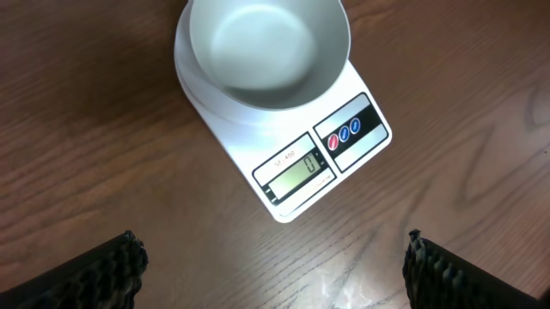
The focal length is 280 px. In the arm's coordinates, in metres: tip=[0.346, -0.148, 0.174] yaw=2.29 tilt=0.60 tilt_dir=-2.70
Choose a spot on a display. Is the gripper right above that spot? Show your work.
Display: pixel (295, 174)
Going straight down, the gripper lands at: (242, 210)
Gap right in the picture ≈ 0.048 m
Gap up in the picture ≈ 0.035 m
Picture right, in the arm's axes = (cos(yaw), sin(yaw)) = (cos(2.29), sin(2.29)) = (-0.659, 0.752)
Picture up, in the arm's axes = (-sin(yaw), cos(yaw)) = (-0.752, -0.659)
Move = gap right × picture right + gap up × picture up = 0.048 × (-0.659, 0.752) + 0.035 × (-0.752, -0.659) = (-0.058, 0.013) m
Target = tip + move = (0.346, -0.148) + (-0.058, 0.013) = (0.288, -0.135) m
Distance to move = √((-0.058)² + 0.013²) = 0.059 m
Lined up (within 0.02 m)? 0.059 ≥ 0.02, so no
